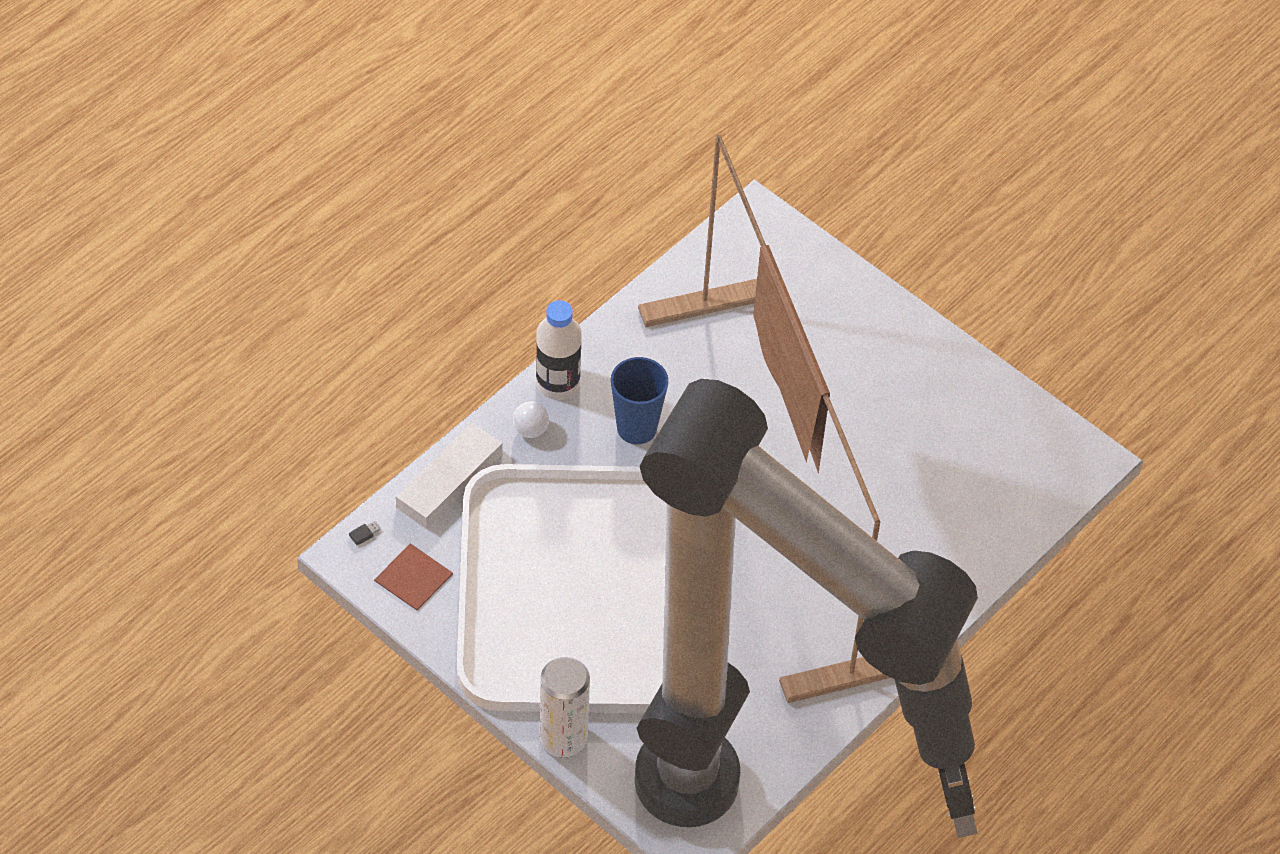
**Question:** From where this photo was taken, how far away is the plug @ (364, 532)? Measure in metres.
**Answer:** 3.56 m

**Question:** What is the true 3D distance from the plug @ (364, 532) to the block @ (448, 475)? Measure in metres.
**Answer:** 0.12 m

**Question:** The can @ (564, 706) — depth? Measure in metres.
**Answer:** 3.31 m

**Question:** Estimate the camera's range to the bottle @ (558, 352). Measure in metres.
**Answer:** 3.61 m

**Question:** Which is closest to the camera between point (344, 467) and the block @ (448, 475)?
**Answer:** the block @ (448, 475)

